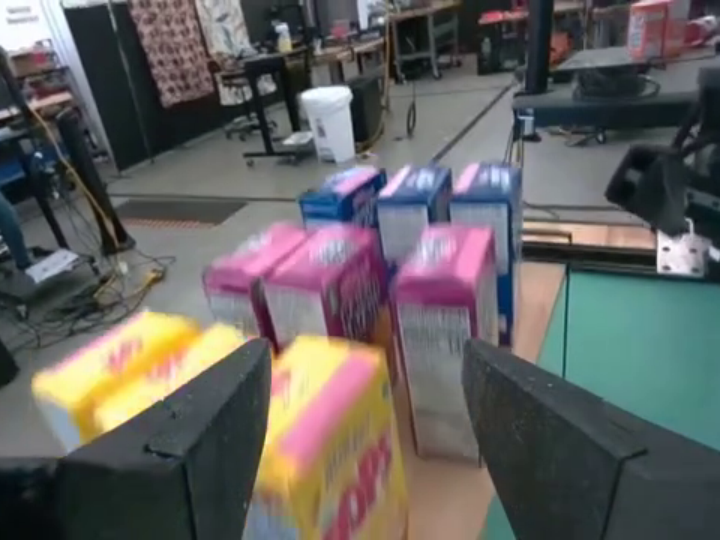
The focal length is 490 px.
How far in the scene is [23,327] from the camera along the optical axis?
2.952 metres

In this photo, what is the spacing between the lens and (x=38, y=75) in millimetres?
4713

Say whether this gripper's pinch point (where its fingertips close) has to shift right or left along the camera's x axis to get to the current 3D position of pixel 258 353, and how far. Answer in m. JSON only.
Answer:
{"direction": "left", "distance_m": 0.022}

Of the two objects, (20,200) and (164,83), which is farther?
(164,83)

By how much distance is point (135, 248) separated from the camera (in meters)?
3.807

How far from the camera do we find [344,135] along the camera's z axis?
484.5 centimetres

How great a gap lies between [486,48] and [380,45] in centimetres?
139.7

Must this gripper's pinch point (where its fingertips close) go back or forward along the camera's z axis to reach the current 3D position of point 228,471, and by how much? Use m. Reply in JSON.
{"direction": "back", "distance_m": 0.036}

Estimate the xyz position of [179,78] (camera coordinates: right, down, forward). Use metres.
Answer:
(-2.154, -2.277, 5.643)

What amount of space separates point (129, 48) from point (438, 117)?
3.594 metres

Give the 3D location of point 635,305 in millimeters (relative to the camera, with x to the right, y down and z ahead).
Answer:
(356, 46, 655)

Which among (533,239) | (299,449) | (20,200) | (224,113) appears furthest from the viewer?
(224,113)

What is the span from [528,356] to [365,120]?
16.302 feet

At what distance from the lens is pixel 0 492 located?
0.109 ft

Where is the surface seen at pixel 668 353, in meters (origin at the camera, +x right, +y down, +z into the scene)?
(0.346, 0.094, 0.569)

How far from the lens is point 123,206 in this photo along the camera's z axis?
490.1 cm

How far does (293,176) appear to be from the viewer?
15.359ft

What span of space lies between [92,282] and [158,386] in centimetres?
369.0

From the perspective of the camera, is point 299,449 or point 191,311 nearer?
point 299,449

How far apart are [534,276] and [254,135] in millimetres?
6198

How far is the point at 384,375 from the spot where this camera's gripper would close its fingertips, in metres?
0.105

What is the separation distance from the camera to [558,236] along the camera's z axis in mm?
846

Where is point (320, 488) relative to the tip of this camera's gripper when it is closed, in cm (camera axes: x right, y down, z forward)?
(-1.6, 5.8, 6.2)

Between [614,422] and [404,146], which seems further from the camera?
[404,146]

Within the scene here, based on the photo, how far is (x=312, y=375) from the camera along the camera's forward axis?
202 millimetres

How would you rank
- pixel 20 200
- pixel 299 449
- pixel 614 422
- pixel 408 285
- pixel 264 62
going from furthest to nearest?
pixel 264 62 → pixel 20 200 → pixel 408 285 → pixel 299 449 → pixel 614 422

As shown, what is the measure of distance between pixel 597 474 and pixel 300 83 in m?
5.871
